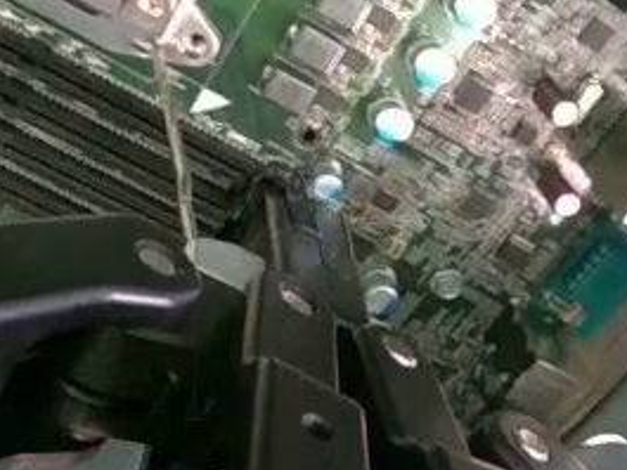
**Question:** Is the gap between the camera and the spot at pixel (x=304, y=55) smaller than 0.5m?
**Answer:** yep

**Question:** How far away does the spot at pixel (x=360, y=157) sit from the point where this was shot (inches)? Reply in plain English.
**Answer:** From where the picture was taken, the spot at pixel (x=360, y=157) is about 8.7in away.

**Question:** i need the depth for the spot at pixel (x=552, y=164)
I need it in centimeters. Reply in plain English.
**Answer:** The depth of the spot at pixel (x=552, y=164) is 22.5cm.

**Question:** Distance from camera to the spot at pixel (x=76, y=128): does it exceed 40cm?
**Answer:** nope

